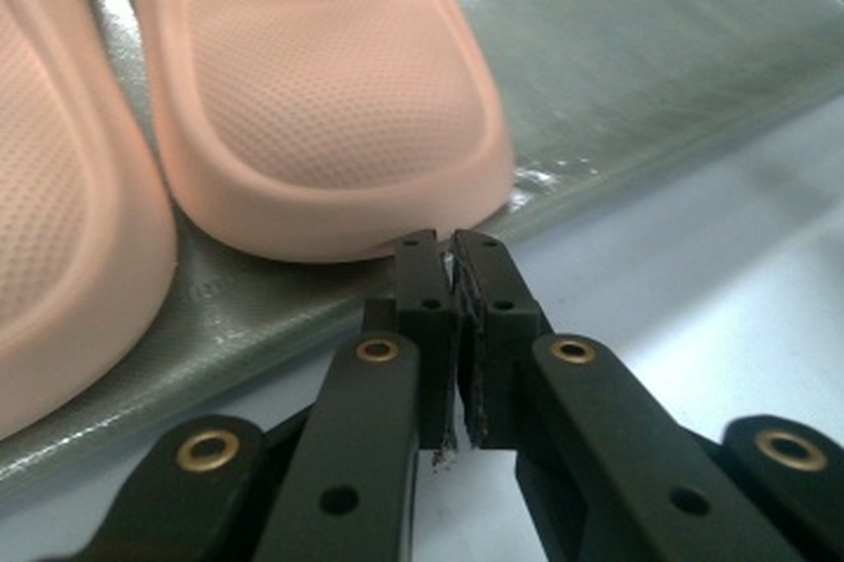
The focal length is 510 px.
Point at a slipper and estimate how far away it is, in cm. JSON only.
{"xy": [331, 122], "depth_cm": 11.1}
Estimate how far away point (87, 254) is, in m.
0.090
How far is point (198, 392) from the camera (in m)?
0.106
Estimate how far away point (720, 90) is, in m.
0.193
